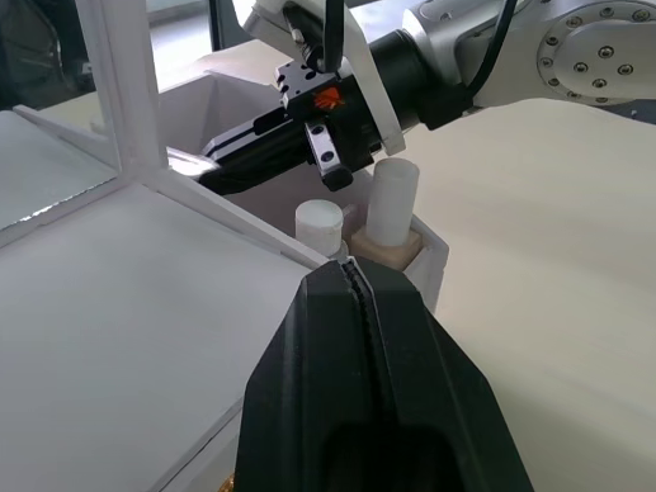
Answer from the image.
Depth reading at the spot at (x=335, y=337) in centimeters? Just the number. Answer: 6.9
Please verify whether the lens is less than 20 centimetres from the spot at (x=179, y=435). Answer: yes
Estimate depth: the spot at (x=133, y=426). In centimeters, please. Just the number. Answer: 15.4
Let me know the depth of the spot at (x=501, y=66). In centimeters, please. Just the number. Answer: 24.9
Range to the spot at (x=133, y=108) in centimeters? Just the number. Answer: 20.0
